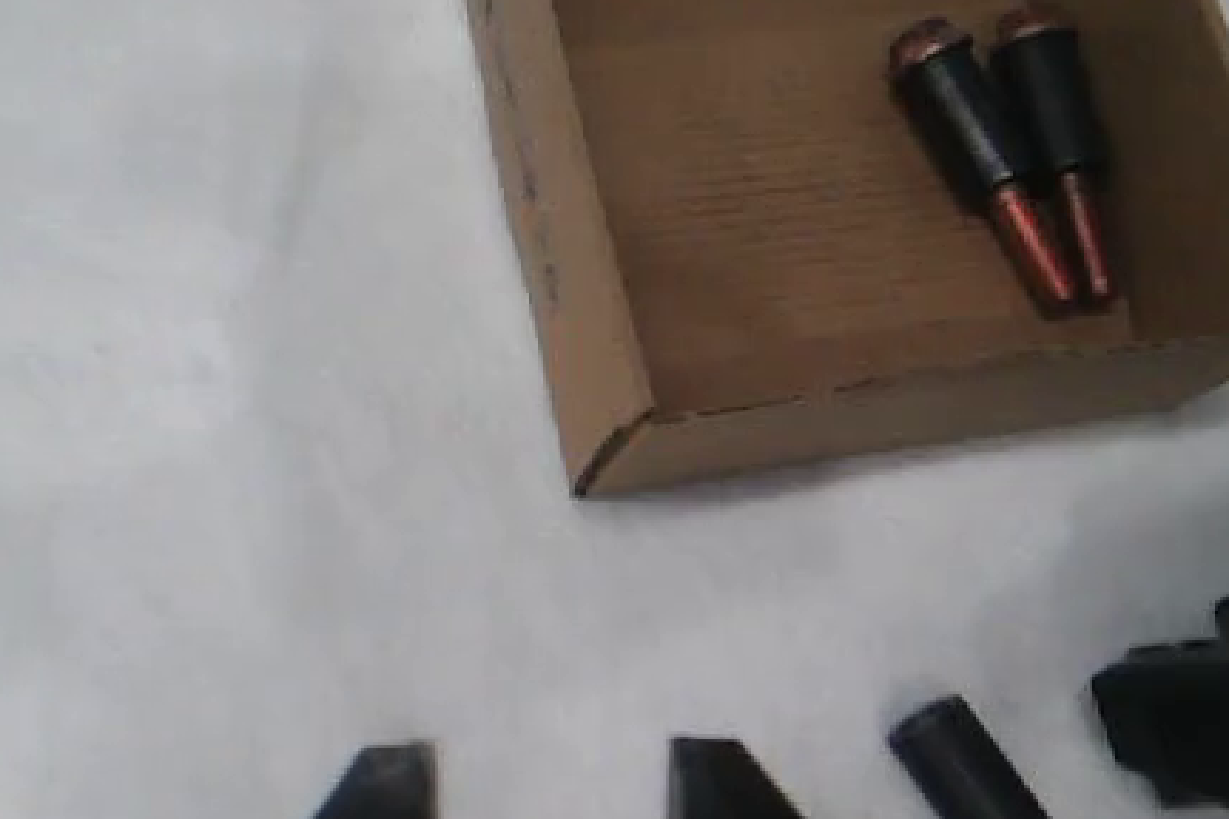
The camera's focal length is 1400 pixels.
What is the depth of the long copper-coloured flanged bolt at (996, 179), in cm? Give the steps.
True size ≈ 7.4 cm
Opposite edges: (914, 29), (1068, 311)
Size in pixels = √((1068 − 914)² + (311 − 29)²) = 321 px
Distance = focal length × true size ÷ size in pixels = 1400 × 7.4 ÷ 321 = 32.3 cm
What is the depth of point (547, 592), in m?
0.284
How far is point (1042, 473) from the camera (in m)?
0.315
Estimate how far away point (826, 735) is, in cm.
28.6
